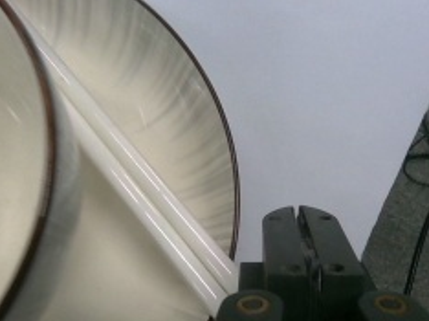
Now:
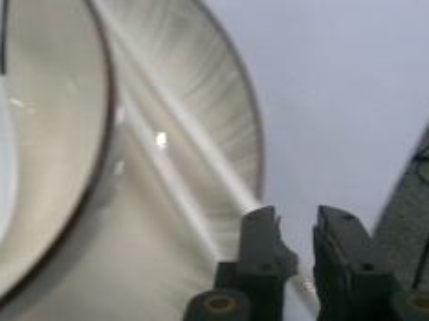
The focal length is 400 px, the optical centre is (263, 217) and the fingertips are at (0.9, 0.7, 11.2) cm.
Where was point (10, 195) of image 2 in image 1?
out of view
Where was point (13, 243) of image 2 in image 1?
out of view
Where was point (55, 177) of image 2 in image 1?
[11, 220]
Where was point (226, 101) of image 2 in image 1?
[196, 127]
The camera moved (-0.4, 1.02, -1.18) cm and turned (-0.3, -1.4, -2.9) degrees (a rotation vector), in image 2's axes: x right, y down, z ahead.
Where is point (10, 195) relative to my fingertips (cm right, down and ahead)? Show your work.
Match in image 1: out of view, so can't triangulate
Depth by eye ≈ 12.4 cm
Right of the camera = (x - centre x) * depth / focal length = (10 - 263) * 12.4 / 400 = -7.8 cm
Down from the camera = (y - centre y) * depth / focal length = (195 - 217) * 12.4 / 400 = -0.7 cm
From the fingertips = (right, down, depth) - fingertips = (-7.8, -0.7, 12.4) - (0.9, 0.7, 11.2) = (-8.7, -1.4, 1.2) cm
Between the fingers? no
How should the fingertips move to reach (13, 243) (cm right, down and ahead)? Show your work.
Match in image 1: out of view, so can't triangulate
Depth by eye ≈ 13.0 cm
Right of the camera = (x - centre x) * depth / focal length = (13 - 263) * 13.0 / 400 = -8.1 cm
Down from the camera = (y - centre y) * depth / focal length = (243 - 217) * 13.0 / 400 = 0.8 cm
From the fingertips = (right, down, depth) - fingertips = (-8.1, 0.8, 13.0) - (0.9, 0.7, 11.2) = (-9.0, 0.1, 1.8) cm
Between the fingers? no
